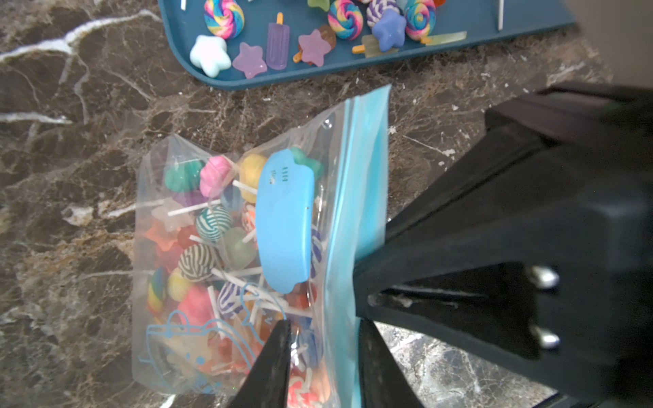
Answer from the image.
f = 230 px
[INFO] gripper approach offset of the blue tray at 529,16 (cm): 16.9
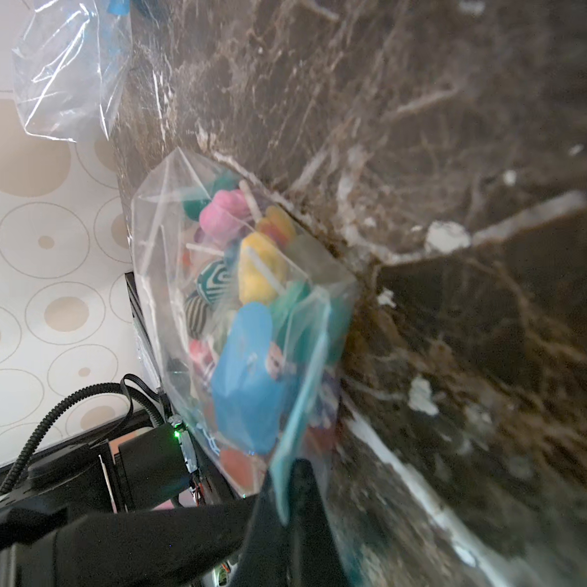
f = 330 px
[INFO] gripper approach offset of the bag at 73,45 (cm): 18.3
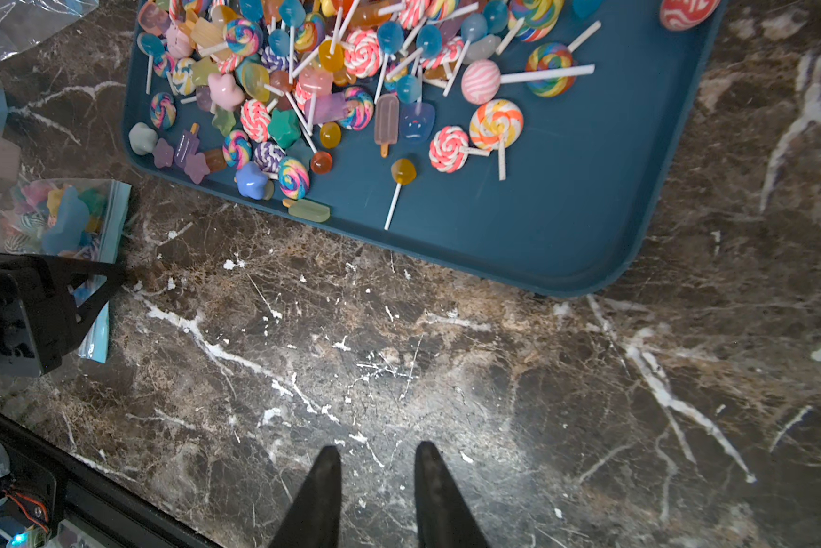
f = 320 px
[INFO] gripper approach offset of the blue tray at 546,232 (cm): 11.0
